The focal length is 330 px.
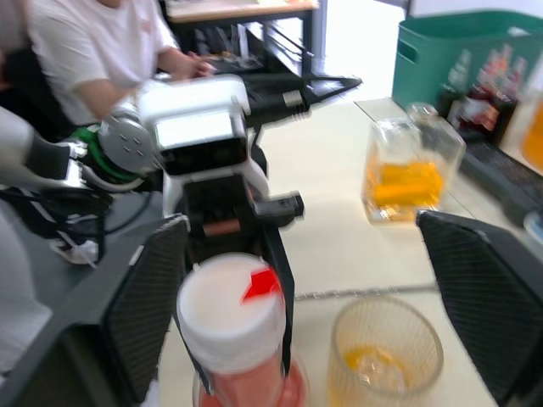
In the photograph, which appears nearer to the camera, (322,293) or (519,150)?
(322,293)

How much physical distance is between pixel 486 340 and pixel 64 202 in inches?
14.11

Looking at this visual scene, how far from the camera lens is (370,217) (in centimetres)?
42.5

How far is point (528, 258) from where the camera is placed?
67 mm

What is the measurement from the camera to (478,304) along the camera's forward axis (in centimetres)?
7.4

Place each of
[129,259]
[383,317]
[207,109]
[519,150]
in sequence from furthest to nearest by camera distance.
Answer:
[519,150] > [383,317] > [207,109] > [129,259]

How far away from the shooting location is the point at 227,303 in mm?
111

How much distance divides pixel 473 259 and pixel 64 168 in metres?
0.347

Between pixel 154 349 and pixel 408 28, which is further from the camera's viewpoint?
pixel 408 28

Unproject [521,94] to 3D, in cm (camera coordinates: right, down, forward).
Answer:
(37.3, -16.0, 49.1)

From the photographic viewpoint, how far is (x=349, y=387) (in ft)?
0.654

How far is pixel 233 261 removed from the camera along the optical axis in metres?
0.126

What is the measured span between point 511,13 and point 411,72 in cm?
25.4

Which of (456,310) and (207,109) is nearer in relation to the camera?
(456,310)

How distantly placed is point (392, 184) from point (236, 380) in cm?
33.1

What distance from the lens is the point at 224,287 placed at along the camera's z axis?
0.384 ft

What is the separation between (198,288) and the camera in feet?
0.382

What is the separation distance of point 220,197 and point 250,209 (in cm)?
1.8

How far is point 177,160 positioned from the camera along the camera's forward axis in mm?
151

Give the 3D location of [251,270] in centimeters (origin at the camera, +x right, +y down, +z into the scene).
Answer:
(-0.7, 2.5, 12.3)

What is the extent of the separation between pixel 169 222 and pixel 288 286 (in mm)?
85

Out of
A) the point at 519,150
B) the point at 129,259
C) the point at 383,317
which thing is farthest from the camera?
the point at 519,150

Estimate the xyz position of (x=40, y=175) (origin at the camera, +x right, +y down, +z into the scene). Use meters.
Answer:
(-0.213, -0.023, 0.304)
